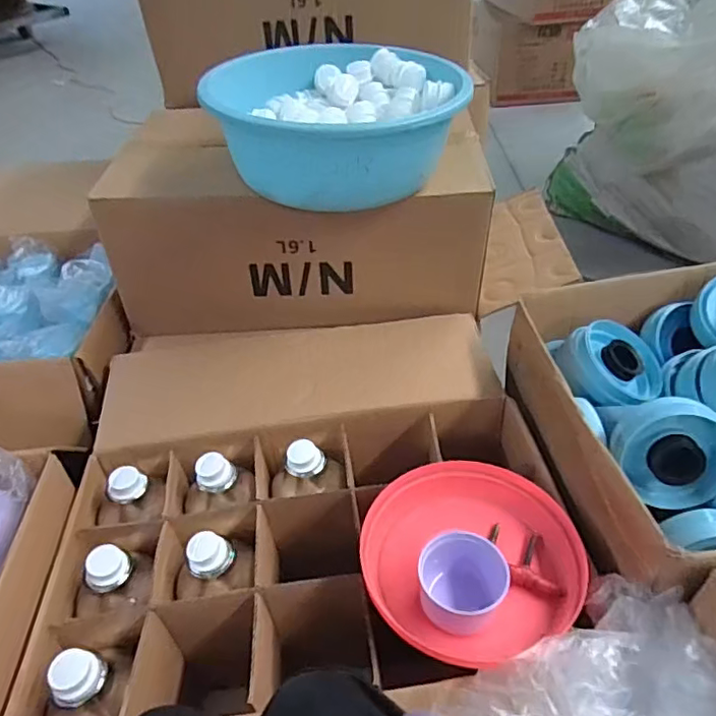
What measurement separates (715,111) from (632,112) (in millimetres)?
205

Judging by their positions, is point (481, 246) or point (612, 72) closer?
point (481, 246)

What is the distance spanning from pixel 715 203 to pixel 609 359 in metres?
0.71

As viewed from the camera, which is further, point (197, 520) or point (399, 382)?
point (399, 382)

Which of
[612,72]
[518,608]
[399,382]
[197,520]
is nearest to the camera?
[518,608]

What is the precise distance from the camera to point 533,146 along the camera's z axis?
6.810 feet

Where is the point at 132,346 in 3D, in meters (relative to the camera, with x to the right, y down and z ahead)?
(-0.383, -0.020, 0.997)

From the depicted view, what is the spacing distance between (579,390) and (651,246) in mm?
875

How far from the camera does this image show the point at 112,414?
819mm

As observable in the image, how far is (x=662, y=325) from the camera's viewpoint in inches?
34.45

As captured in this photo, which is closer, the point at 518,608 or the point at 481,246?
the point at 518,608

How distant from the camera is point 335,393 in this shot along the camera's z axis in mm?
849

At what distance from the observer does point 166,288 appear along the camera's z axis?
930 mm

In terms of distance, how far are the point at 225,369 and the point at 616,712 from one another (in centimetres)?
63.3

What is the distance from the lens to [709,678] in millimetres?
477

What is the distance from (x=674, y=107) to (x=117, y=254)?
3.684 ft

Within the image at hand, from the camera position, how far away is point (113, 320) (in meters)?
0.97

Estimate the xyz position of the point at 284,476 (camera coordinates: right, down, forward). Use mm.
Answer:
(-101, 162, 802)

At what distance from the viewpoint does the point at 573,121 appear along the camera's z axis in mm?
2192

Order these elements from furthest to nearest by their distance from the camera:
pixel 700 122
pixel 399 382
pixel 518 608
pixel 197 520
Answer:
pixel 700 122
pixel 399 382
pixel 197 520
pixel 518 608

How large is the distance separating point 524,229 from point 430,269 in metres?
0.29

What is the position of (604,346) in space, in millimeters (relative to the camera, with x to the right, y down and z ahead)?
(345, -16, 821)

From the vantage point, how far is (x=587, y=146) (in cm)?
155.0
